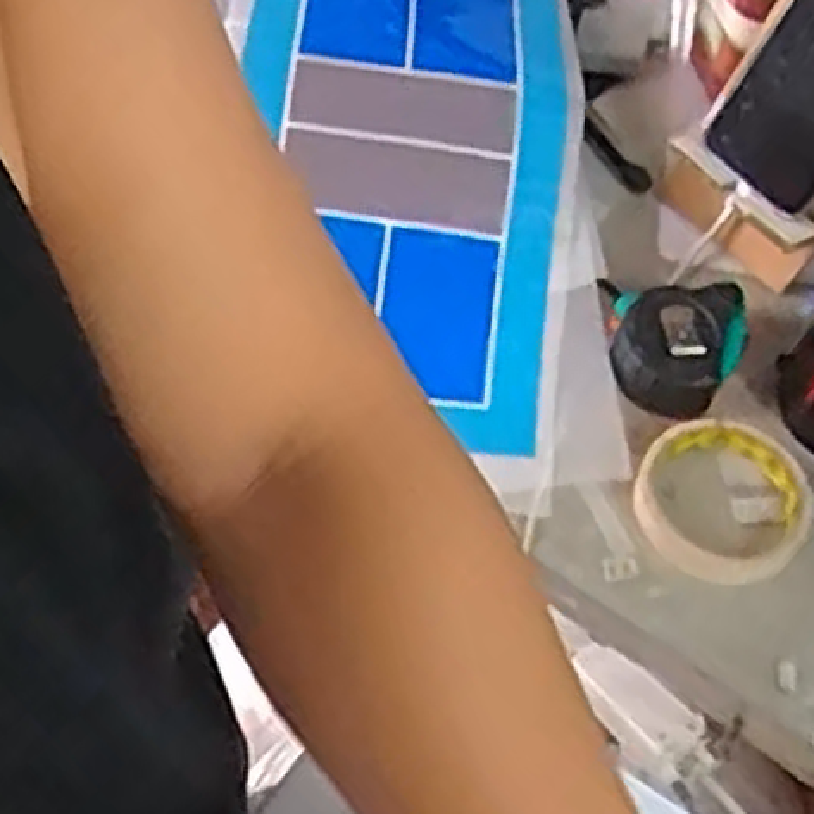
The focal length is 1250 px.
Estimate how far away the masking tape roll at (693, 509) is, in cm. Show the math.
Edge pixels: (631, 502), (813, 502)
Actual span ≈ 10.0 cm
Span in pixels = 813 - 631 = 182 px
Depth = focal length × actual span / span in pixels = 1250 × 10.0 / 182 = 68.7 cm
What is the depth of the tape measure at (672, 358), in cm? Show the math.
Edge pixels: (607, 339), (748, 339)
Actual span ≈ 8.2 cm
Span in pixels = 748 - 607 = 141 px
Depth = focal length × actual span / span in pixels = 1250 × 8.2 / 141 = 72.7 cm
